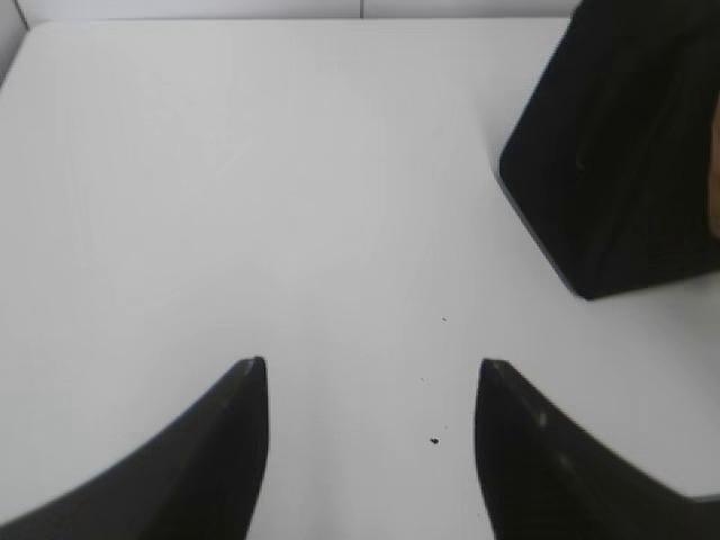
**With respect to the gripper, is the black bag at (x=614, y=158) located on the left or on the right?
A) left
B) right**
B)

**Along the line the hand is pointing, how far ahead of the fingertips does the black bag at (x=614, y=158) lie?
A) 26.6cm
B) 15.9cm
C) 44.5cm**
A)

